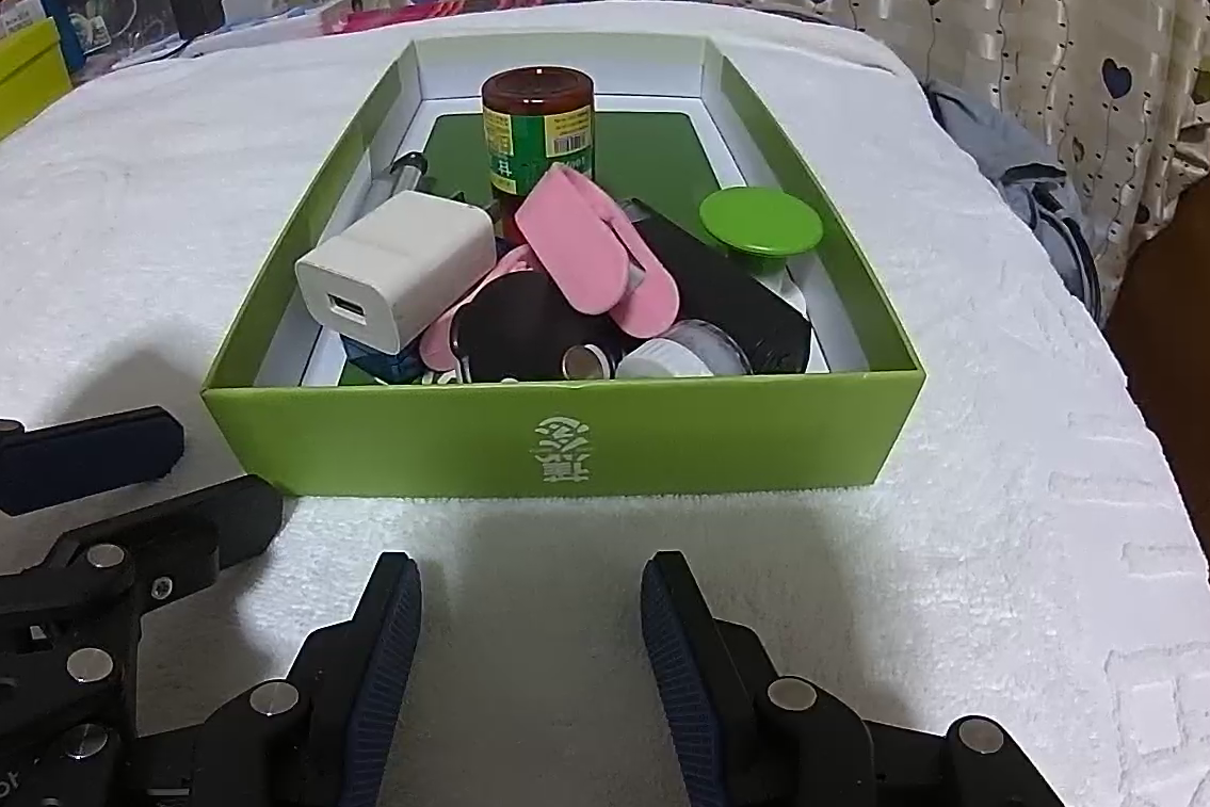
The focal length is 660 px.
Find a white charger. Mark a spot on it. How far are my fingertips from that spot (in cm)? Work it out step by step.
Where the fingertips would meet: pixel (531, 585), depth ≈ 12.9 cm
White charger: pixel (397, 273), depth ≈ 14.0 cm
Ahead = object depth - fingertip depth = 14.0 - 12.9 = 1.1 cm
Right of the fingertips ≈ -2.9 cm
Down from the fingertips ≈ -6.5 cm
Straight-line distance = √(ahead² + right² + down²) = √(1.1² + (-2.9)² + (-6.5)²) = 7.2 cm
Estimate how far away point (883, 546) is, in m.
0.12
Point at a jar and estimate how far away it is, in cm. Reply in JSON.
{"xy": [537, 134], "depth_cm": 16.3}
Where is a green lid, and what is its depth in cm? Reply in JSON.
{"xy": [761, 222], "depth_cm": 15.6}
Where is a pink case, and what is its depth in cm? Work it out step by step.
Pixel: (583, 246)
Opposite edges: (558, 286), (636, 229)
Size in the image = √((636 - 558)² + (286 - 229)²) = 97 px
Actual size ≈ 2.2 cm
Depth = focal length × actual size / size in the image = 660 × 2.2 / 97 = 15.0 cm
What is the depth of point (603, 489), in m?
0.14
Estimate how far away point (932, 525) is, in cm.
12.5
